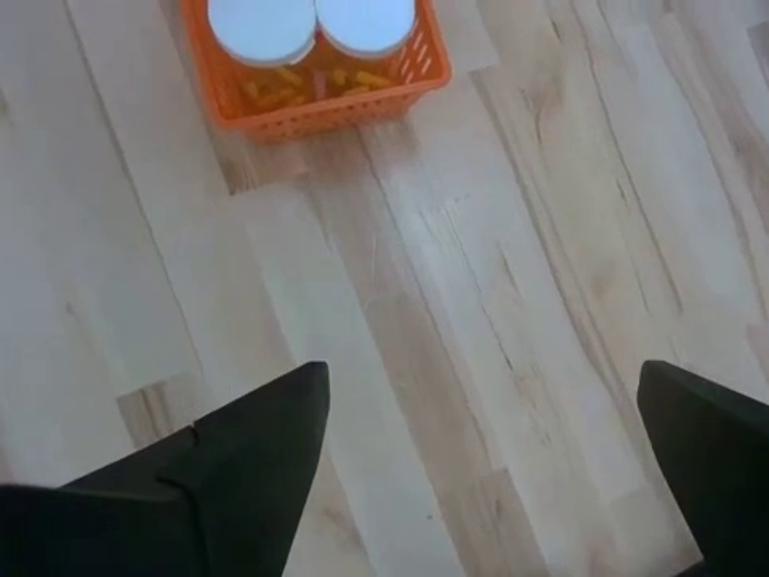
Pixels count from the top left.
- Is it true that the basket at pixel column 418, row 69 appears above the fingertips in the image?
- yes
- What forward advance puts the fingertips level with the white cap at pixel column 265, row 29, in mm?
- about 153 mm
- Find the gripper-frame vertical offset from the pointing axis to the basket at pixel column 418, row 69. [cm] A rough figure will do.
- up 7 cm
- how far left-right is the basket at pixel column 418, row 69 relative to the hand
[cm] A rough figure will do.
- left 2 cm
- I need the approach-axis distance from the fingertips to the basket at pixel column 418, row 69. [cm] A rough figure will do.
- about 20 cm
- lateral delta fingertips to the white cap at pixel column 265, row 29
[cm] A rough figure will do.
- left 8 cm
